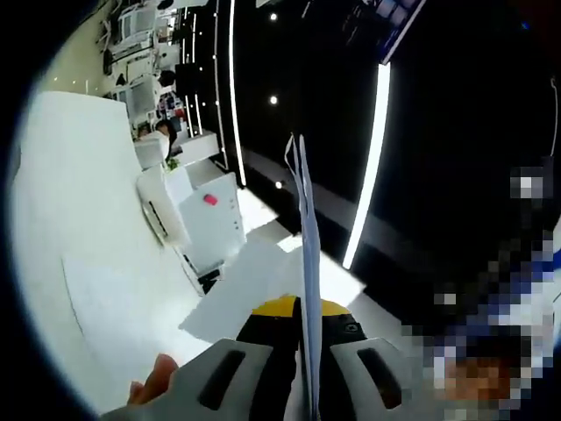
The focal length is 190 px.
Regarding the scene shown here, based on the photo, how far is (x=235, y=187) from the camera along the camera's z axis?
56.59 inches

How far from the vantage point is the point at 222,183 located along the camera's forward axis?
52.41 inches

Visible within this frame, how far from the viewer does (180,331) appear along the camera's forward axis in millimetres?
391

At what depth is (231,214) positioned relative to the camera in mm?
1574

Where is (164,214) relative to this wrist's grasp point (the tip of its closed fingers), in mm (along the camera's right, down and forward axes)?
(-692, -43, 686)

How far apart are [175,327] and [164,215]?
25.35 inches

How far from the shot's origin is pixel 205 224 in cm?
142.8

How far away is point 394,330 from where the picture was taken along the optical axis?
216.7cm

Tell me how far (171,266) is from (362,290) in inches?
119.43

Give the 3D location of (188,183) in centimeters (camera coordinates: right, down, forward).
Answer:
(-72.4, -20.0, 110.9)

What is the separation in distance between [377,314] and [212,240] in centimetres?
267.9

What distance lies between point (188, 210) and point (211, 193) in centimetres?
22.7

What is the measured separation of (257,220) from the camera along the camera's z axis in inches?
171.92

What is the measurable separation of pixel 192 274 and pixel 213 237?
1.406 ft

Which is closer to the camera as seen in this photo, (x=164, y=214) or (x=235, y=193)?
(x=164, y=214)

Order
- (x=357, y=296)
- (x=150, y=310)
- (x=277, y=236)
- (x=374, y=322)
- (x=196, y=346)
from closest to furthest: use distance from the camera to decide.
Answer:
(x=150, y=310), (x=196, y=346), (x=374, y=322), (x=357, y=296), (x=277, y=236)

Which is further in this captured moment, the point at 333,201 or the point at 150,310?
the point at 333,201

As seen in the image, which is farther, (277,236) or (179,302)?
(277,236)

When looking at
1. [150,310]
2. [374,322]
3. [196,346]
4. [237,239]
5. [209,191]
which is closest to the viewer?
[150,310]

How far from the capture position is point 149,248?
518mm

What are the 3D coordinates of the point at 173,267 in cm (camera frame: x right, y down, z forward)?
(-61.2, 27.1, 75.7)

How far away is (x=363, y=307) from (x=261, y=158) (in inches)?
142.84

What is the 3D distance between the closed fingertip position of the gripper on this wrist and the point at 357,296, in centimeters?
321.2

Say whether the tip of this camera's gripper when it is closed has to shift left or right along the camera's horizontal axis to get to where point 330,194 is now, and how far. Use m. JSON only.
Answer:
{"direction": "right", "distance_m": 0.581}

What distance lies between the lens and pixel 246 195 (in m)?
5.151

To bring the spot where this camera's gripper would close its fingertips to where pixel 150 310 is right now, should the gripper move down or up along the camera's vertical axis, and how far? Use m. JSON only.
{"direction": "down", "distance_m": 0.182}

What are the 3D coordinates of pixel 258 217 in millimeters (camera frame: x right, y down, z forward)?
(-888, 119, 4434)
